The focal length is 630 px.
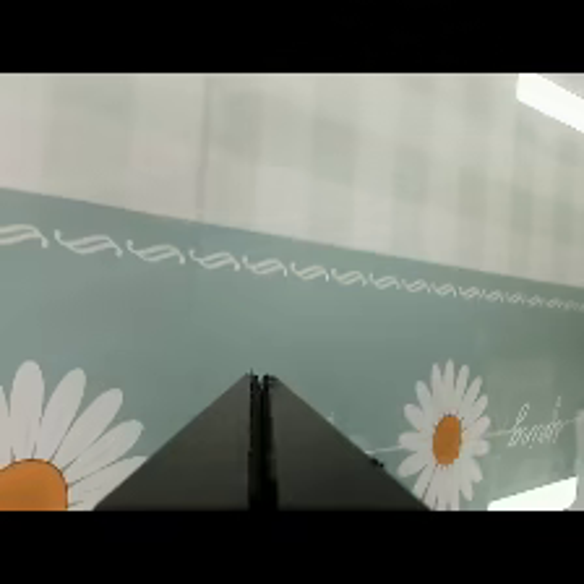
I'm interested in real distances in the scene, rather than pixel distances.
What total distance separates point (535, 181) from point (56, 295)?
1.408 feet

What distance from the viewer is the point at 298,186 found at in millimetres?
358

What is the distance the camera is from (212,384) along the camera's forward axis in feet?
1.049

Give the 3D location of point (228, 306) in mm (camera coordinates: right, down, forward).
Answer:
(-23, 2, 326)

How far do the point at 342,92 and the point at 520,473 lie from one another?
353 millimetres

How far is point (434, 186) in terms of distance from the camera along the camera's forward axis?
44.3 cm

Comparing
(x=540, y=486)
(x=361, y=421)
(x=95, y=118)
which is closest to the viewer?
(x=95, y=118)

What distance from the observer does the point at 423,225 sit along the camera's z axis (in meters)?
0.436

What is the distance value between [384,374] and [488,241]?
0.517ft

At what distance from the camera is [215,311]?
0.321 m

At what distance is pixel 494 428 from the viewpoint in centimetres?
50.2

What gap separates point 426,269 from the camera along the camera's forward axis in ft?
1.439

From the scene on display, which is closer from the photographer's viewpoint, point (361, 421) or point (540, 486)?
point (361, 421)

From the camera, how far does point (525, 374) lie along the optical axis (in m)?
0.533

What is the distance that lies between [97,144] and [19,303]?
0.078 meters

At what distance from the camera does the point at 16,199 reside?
0.256 meters

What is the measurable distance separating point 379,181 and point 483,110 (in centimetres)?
14.0

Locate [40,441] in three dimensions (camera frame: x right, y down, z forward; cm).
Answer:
(-9.7, 5.8, 26.1)

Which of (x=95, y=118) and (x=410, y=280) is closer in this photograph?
(x=95, y=118)

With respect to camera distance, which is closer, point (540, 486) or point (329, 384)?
point (329, 384)

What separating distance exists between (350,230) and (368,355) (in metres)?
0.081

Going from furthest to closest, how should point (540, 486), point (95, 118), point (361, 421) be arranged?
point (540, 486), point (361, 421), point (95, 118)

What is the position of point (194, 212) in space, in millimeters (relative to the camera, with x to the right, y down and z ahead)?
(-39, -45, 312)
